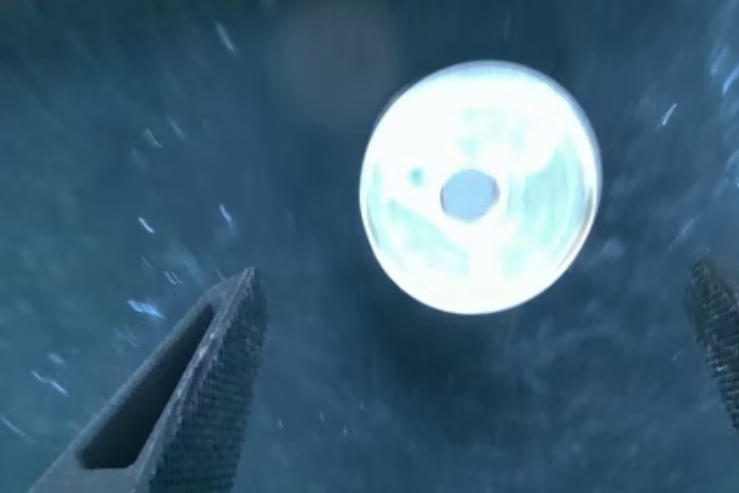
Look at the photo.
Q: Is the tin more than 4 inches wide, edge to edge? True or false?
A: False
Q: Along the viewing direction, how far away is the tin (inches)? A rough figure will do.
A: 6 inches
